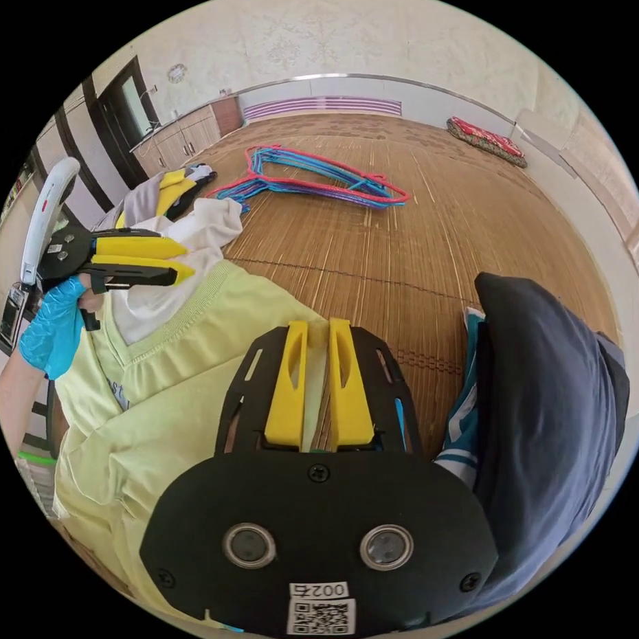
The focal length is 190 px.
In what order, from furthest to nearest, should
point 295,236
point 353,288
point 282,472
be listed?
point 295,236 > point 353,288 > point 282,472

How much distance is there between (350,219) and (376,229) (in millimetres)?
56

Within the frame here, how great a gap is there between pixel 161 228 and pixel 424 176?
2.456ft

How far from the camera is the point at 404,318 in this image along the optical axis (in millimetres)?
247

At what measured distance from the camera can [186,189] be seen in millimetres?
416

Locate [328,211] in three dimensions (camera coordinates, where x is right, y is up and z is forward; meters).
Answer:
(0.018, 0.224, 0.361)

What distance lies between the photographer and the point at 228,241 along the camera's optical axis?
0.304 meters

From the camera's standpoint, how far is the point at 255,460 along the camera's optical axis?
4.6 centimetres

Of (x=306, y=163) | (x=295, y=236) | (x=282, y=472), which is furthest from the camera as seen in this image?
(x=306, y=163)

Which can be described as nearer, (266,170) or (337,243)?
(337,243)

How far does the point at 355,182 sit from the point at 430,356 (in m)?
0.390

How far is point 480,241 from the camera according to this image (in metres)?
0.314

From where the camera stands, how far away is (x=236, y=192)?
358 mm

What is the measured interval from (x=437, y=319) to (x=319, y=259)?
0.664ft

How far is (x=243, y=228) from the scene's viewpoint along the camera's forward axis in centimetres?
35.1

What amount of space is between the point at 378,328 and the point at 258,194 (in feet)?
1.438

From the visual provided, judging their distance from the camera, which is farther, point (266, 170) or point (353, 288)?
point (266, 170)

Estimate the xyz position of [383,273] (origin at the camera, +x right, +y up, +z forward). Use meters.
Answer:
(0.098, 0.071, 0.282)

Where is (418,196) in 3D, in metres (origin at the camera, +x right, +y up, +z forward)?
(0.249, 0.308, 0.387)

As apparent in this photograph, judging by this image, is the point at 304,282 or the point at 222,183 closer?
the point at 304,282

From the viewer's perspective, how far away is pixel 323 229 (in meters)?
0.334

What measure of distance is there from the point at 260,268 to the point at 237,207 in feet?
0.425

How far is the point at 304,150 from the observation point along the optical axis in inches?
22.54
